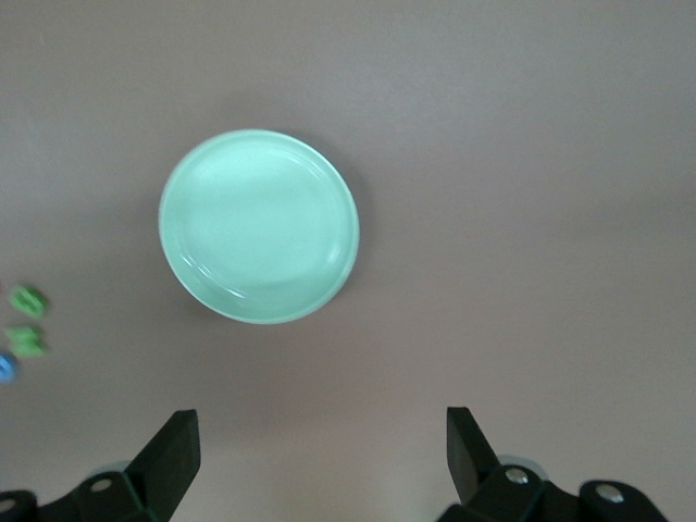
> Which direction along the image's vertical axis must the gripper shift to point at the mint green plate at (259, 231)?
Up.
> What left-right shift would put the TCP in line with the mint green plate? (Unit: centimetres)
8.3 cm left.
> What is the distance between the camera and the mint green plate? (Unit: centimetres)
44.6 cm.
